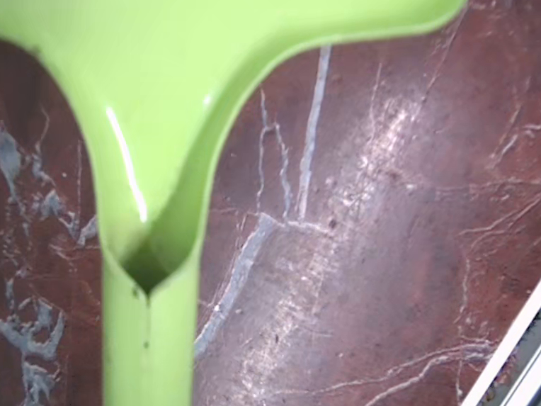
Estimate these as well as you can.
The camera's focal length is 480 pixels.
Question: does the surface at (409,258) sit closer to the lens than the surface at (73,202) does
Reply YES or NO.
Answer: NO

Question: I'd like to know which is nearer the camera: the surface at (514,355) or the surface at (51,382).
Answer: the surface at (51,382)

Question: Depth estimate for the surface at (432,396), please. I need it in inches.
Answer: approximately 7.0 in

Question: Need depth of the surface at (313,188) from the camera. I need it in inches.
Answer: approximately 6.3 in

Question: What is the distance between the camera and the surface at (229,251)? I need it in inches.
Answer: approximately 6.1 in

